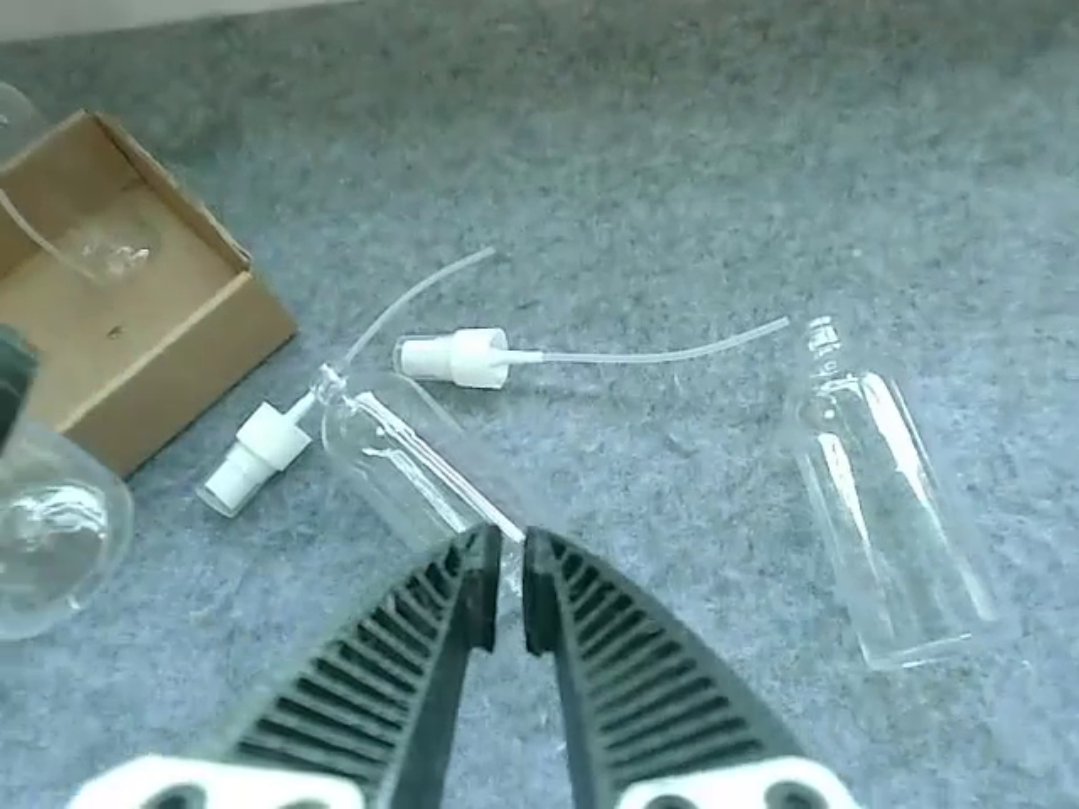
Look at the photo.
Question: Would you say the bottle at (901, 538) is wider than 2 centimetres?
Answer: yes

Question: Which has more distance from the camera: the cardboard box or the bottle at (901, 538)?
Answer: cardboard box

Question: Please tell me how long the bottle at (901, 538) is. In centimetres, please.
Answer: 12.4

